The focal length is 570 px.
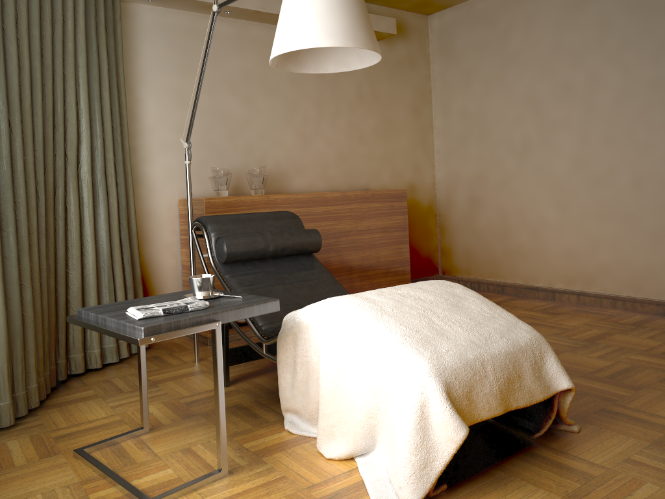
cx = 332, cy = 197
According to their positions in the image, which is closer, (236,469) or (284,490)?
(284,490)

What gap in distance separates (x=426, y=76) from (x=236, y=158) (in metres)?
2.09

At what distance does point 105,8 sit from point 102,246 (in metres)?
1.36

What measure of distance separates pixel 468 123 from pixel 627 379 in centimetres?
279

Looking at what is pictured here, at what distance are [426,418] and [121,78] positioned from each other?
269cm

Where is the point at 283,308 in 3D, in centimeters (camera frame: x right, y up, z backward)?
(-22, -50, -261)

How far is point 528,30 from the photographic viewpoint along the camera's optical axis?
442 centimetres

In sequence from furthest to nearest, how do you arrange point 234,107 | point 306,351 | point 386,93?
point 386,93
point 234,107
point 306,351

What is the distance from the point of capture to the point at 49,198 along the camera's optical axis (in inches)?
108

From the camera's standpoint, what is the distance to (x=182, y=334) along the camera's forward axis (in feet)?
5.68

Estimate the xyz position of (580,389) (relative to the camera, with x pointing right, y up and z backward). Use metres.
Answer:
(1.06, -0.82, -2.44)

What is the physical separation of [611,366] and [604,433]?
0.81 metres

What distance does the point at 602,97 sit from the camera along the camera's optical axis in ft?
13.0

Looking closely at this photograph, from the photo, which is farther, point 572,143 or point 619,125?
point 572,143

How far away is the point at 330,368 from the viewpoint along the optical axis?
6.33 ft

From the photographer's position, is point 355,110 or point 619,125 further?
point 355,110

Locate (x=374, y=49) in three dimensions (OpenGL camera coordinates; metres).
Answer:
(0.16, 0.56, -2.17)

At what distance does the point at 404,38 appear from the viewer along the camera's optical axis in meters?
5.08

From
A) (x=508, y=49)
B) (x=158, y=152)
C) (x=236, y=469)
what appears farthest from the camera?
(x=508, y=49)

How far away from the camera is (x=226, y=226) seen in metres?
2.91

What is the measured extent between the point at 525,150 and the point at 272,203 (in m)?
2.08

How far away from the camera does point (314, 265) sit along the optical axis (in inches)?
118

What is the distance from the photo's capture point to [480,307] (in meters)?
2.08
